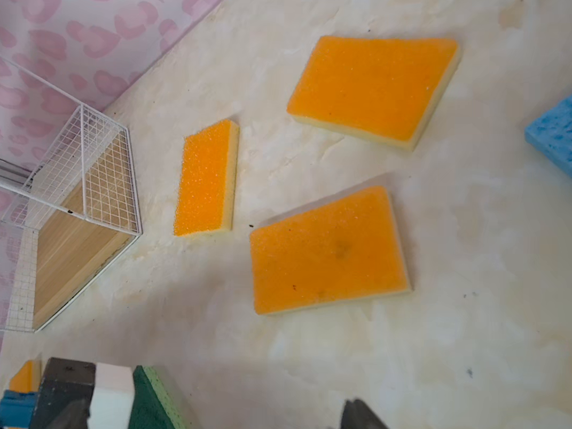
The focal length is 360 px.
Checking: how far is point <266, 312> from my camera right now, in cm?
28.9 cm
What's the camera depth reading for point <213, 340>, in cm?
33.2 cm
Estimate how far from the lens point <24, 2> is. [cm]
46.2 cm
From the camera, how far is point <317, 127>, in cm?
33.4 cm
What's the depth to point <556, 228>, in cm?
22.8 cm
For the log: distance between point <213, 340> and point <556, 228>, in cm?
25.8 cm
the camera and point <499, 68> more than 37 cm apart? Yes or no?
no
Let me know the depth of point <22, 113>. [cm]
63.7 cm
